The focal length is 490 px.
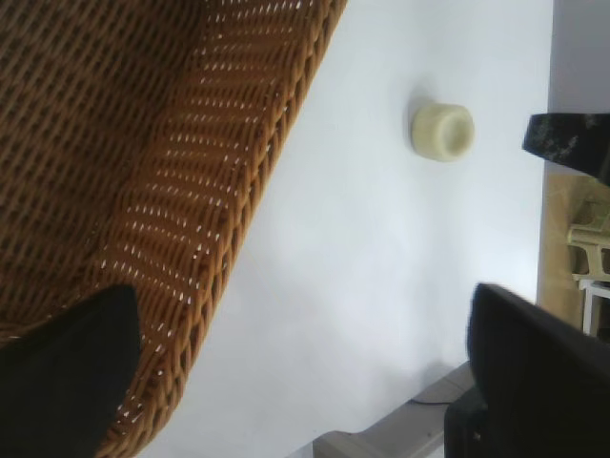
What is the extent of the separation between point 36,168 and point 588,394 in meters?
0.245

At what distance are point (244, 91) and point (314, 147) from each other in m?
0.129

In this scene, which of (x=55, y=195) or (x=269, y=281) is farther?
(x=269, y=281)

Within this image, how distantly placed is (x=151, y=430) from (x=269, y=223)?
17.8 centimetres

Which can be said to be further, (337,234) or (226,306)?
(337,234)

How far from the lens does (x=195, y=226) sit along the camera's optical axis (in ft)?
0.772

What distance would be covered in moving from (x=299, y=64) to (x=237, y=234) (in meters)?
0.087

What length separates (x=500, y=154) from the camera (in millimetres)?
574

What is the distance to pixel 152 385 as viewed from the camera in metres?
0.216

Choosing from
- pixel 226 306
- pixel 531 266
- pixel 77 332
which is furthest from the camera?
pixel 531 266

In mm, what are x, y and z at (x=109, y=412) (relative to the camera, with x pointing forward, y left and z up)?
(108, 44, -43)

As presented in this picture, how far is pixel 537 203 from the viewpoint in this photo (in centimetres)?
65.7

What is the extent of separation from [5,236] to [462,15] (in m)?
0.431

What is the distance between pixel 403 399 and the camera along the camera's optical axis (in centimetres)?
50.8

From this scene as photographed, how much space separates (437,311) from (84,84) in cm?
41.1

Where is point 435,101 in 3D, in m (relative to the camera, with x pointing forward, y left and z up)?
(0.471, -0.118, 0.109)

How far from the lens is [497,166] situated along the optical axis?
0.573 m

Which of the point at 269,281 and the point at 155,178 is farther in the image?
the point at 269,281

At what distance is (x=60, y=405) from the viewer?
0.289 ft

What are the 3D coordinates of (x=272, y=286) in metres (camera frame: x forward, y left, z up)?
(0.371, 0.029, -0.053)

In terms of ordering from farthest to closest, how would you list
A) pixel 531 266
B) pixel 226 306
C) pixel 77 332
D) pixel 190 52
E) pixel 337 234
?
pixel 531 266
pixel 337 234
pixel 226 306
pixel 190 52
pixel 77 332

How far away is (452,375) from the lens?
559mm

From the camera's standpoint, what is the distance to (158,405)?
0.210 m
